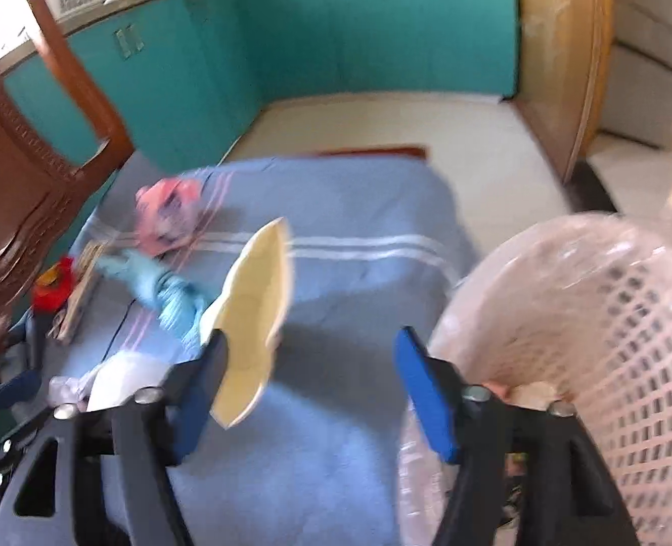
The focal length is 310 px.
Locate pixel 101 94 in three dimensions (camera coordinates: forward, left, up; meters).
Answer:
(0.283, 0.321, 0.242)

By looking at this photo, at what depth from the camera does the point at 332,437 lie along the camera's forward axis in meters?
0.159

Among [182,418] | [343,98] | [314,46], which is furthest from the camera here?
[343,98]

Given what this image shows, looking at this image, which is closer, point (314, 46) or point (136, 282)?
point (136, 282)

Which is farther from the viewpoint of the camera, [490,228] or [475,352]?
[490,228]

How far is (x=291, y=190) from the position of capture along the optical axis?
293 mm

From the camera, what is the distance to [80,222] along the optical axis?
35.6 centimetres

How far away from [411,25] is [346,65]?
37.3cm

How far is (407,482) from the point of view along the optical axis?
0.102 meters

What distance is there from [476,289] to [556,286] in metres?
0.086

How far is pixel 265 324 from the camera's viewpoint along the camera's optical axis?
130mm

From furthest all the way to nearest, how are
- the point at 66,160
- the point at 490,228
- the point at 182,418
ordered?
1. the point at 490,228
2. the point at 66,160
3. the point at 182,418

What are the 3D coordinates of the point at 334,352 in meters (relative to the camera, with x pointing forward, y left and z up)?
(0.192, 0.000, -0.050)

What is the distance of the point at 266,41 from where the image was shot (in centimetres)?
112.9

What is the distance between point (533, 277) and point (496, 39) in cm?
141.0

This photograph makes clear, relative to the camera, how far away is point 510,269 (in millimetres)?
152

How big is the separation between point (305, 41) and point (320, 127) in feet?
1.429

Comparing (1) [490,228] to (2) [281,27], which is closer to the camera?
(1) [490,228]

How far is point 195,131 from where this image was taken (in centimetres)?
94.4

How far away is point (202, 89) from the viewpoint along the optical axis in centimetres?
92.5

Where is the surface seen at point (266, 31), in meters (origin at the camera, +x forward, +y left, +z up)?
(1.086, 0.301, 1.105)

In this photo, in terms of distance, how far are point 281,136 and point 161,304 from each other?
1218 millimetres

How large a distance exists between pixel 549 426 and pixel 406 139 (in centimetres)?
119.6
